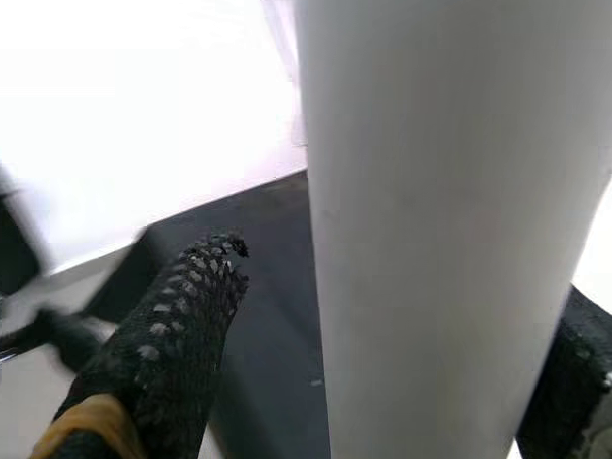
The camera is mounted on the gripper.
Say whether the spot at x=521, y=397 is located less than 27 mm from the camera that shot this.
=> no
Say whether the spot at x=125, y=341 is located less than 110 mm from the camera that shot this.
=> yes
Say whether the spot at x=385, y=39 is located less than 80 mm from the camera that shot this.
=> yes
